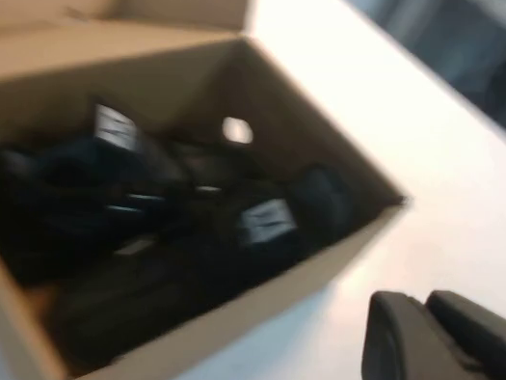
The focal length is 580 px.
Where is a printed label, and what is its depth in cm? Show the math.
Pixel: (268, 220)
Opposite edges: (246, 229), (289, 212)
Apparent span = √((289 - 246)² + (229 - 212)²) = 46 px
Actual span ≈ 3.4 cm
Depth = focal length × actual span / apparent span = 580 × 3.4 / 46 = 42.9 cm
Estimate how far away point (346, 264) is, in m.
0.525
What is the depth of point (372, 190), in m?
0.489
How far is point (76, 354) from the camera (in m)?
0.418
